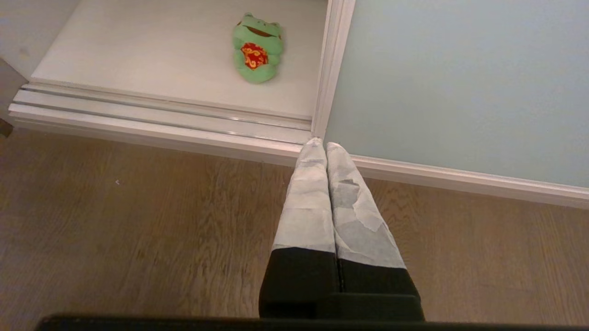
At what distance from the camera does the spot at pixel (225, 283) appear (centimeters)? 63.9 cm or so.
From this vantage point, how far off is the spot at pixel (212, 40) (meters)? It's 0.803 m away.
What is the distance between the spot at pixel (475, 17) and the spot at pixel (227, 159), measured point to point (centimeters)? 58.2 cm
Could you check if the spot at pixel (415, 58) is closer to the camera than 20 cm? no
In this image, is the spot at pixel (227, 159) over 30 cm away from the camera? yes
